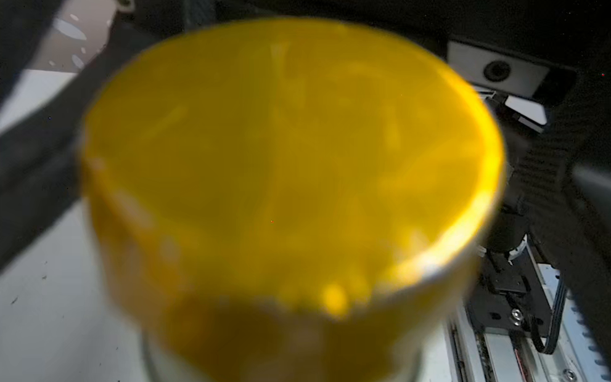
quick q: the point at 570,266 under 50mm from the cam? Answer in JSON. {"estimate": false}
quick q: the point at 118,20 under 40mm from the cam? Answer in JSON. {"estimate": false}
quick q: the point at 511,355 under 200mm from the cam? Answer in JSON. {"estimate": false}
quick q: the point at 418,30 under 60mm from the cam? Answer in JSON. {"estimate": false}
quick q: the point at 82,76 under 29mm from the cam? Answer in JSON. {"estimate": false}
quick q: the point at 572,96 under 70mm from the cam? Answer in JSON. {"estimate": false}
How distant is the point at 82,76 from the point at 570,266 (millimeters)? Answer in JSON. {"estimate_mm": 89}
Depth of the point at 473,62 from the viewer (millimeters)? Answer in JSON. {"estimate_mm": 94}
